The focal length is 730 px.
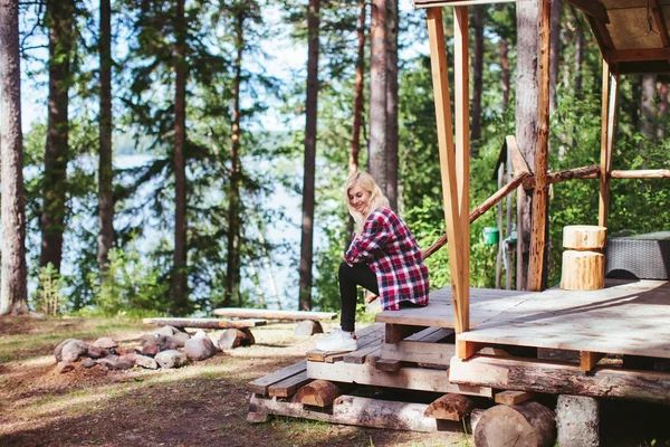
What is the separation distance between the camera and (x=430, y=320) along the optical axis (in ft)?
17.4

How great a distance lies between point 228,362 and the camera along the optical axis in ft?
25.5

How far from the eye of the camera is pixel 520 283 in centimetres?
819

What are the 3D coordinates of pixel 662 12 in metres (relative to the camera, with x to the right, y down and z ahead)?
(3.22, -2.07, 7.18)

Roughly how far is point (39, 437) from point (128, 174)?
1286 cm

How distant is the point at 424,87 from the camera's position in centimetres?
2586

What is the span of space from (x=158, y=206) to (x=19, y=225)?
21.3ft

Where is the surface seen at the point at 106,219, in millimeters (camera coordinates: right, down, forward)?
(-4782, -82, 15328)

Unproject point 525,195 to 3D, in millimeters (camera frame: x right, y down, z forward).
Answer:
(2239, -335, 8609)

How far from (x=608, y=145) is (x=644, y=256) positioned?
4.38ft

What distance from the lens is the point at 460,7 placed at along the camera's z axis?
460 cm

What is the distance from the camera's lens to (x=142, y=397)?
654 cm

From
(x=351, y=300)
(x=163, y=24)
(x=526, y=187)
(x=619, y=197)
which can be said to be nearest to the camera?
(x=351, y=300)

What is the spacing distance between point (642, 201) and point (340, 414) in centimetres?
718

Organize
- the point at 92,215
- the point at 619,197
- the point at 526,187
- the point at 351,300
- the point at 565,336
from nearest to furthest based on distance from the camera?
the point at 565,336, the point at 351,300, the point at 526,187, the point at 619,197, the point at 92,215

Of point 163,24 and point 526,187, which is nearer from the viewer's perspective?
point 526,187

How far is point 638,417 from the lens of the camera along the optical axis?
5.57 metres

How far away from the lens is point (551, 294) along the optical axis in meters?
6.75

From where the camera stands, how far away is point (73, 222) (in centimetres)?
2030

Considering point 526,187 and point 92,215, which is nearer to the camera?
point 526,187

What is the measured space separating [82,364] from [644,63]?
697 centimetres

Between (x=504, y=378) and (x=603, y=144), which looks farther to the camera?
(x=603, y=144)

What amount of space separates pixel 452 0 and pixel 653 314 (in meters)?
2.94
